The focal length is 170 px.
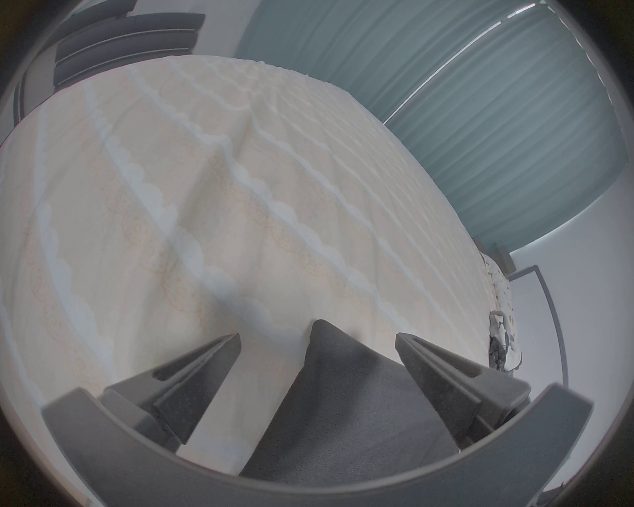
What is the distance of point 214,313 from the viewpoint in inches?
3.21

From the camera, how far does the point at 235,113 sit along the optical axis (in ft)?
0.510

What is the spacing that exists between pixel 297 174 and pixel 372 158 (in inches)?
9.84

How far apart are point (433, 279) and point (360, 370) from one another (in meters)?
0.241

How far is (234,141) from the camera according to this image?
13.7 centimetres

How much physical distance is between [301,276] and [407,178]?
0.486m

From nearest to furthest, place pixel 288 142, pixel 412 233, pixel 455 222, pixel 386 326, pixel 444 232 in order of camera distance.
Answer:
pixel 386 326
pixel 288 142
pixel 412 233
pixel 444 232
pixel 455 222

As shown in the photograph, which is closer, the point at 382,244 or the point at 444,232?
the point at 382,244

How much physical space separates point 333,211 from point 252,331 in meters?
0.132

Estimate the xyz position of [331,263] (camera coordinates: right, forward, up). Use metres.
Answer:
(0.012, 0.143, -0.008)

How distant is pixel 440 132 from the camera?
0.915 metres

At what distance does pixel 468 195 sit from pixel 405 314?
1576 mm

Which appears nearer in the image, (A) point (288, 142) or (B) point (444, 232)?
(A) point (288, 142)

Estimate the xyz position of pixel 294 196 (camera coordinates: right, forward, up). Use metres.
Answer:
(-0.020, 0.151, 0.052)

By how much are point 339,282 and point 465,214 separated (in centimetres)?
170.4

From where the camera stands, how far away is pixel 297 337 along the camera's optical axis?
0.102m

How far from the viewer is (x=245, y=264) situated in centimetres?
10.3

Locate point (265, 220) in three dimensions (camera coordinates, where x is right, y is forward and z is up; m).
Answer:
(-0.038, 0.124, 0.025)

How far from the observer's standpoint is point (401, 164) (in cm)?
50.3

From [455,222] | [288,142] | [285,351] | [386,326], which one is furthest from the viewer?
[455,222]

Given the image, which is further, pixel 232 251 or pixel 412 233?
pixel 412 233

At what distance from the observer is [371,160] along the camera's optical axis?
32.0 cm

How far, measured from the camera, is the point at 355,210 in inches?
7.75
